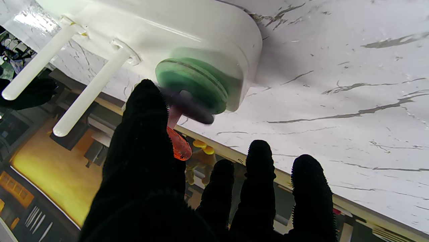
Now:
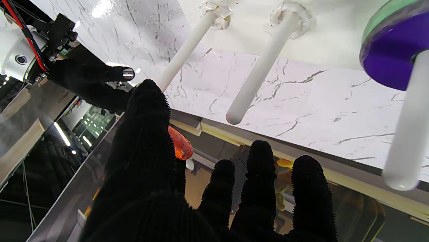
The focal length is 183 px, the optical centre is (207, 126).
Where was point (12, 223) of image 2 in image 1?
out of view
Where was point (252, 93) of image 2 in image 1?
[78, 112]
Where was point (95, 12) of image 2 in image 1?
out of view
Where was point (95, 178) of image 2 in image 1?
[0, 160]
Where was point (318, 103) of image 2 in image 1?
hidden
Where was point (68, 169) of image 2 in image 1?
out of view
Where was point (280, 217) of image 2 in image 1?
[191, 190]
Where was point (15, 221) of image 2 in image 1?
out of view
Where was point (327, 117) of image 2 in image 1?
hidden
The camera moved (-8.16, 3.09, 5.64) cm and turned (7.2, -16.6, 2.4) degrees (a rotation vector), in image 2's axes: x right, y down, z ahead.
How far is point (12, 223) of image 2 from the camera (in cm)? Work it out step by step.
In image 1: out of view, so can't triangulate
Depth by eye ≈ 284.8 cm
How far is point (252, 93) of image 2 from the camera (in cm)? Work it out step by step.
In image 1: (78, 112)
Lens distortion: small
Without the rotation = (78, 112) rotated by (-7.2, 16.6, -2.4) degrees = (146, 139)
Shift in x = 146 - 252 = -106 px
Pixels from centre = 146 - 207 = -61 px
Depth = (focal length · move right - pixels from centre · move ahead) / shift = (183 · (-8.16) - (-61) · 5.64) / (-106) = (-1493.28 - (-344.04)) / (-106) = -1149.24 / (-106) = 10.8 cm
